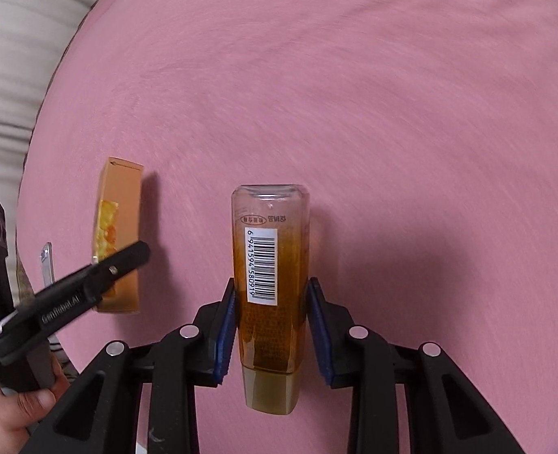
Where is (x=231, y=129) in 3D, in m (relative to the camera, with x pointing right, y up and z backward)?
(-0.040, 0.083, -0.198)

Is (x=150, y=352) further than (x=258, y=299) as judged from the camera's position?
No

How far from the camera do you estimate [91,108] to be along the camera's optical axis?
33.9 centimetres

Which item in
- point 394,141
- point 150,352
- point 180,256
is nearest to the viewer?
point 150,352

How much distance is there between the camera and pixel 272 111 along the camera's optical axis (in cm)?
18.3

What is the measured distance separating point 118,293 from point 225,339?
14.0 centimetres

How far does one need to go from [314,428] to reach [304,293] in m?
0.144

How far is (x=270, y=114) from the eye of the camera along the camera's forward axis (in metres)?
0.183

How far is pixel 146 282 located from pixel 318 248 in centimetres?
18.4

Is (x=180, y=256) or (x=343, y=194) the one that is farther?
(x=180, y=256)

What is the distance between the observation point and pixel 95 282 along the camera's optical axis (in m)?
0.132

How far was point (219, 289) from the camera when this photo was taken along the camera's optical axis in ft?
0.637

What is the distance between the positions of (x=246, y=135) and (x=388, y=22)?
0.162 meters

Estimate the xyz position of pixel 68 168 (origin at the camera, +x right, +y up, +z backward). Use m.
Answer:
(-0.420, 0.117, -0.359)

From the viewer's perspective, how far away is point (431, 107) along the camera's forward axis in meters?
0.134

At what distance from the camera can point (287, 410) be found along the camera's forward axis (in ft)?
0.369

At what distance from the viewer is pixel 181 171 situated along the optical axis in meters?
0.219

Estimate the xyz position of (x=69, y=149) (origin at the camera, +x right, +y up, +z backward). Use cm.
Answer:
(-44.1, 16.1, -36.9)

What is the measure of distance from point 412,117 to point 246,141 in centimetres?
12.7

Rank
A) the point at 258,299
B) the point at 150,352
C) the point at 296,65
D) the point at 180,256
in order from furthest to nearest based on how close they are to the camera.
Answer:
the point at 180,256, the point at 296,65, the point at 258,299, the point at 150,352

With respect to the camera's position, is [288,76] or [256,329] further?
[288,76]

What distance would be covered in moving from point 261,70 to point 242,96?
2.9cm

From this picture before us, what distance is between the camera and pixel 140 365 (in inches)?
2.48
